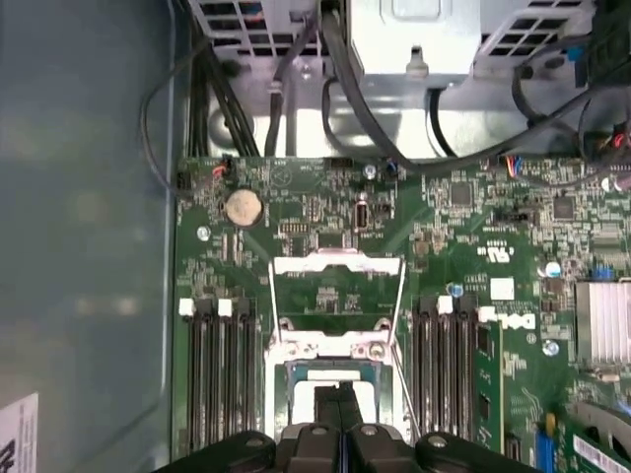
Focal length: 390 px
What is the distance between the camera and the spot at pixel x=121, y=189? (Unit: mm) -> 166 mm.
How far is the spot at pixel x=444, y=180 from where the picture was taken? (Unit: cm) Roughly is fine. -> 22 cm.
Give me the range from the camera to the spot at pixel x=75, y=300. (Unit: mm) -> 134 mm.
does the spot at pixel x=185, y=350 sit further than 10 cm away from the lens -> Yes.
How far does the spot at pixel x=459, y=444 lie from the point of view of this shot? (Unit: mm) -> 103 mm.
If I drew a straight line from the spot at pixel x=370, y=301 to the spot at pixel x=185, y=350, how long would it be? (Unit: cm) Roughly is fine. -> 11 cm.
